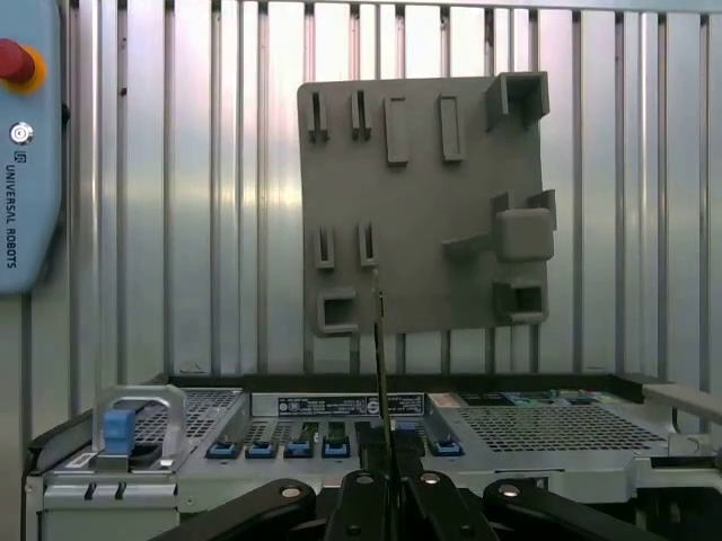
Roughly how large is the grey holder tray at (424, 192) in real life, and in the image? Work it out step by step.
Real size ≈ 20.1 cm
Opposite edges: (303, 210), (553, 198)
Size in the image = √((553 - 303)² + (210 - 198)²) = 250 px
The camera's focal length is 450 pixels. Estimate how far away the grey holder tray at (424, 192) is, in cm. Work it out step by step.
Depth = focal length × real size / size in the image = 450 × 20.1 / 250 = 36.2 cm
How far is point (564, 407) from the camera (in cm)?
33.0
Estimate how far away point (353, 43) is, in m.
0.390
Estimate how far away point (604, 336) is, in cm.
39.5
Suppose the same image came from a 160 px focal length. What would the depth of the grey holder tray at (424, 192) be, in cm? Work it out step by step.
Depth = focal length × real size / size in the image = 160 × 20.1 / 250 = 12.9 cm
